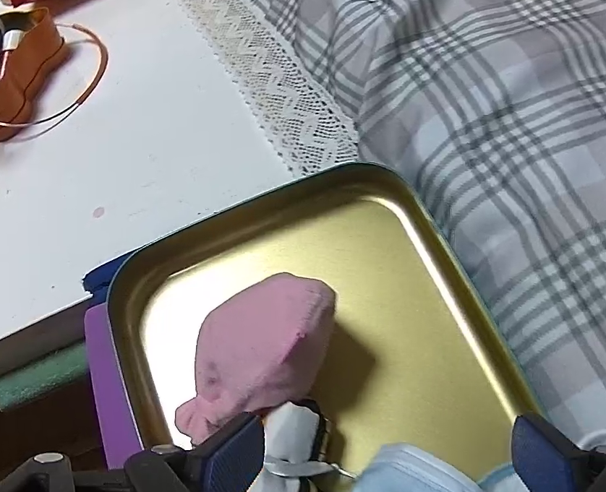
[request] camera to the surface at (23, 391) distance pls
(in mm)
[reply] 404 millimetres.
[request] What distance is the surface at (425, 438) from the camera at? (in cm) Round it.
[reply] 28 centimetres.
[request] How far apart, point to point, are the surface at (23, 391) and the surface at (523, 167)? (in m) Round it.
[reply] 0.42 metres.
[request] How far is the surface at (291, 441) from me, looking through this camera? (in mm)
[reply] 250 millimetres.
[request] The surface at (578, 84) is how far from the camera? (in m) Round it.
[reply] 0.30 metres.
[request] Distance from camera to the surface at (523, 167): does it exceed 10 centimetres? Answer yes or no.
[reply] Yes.
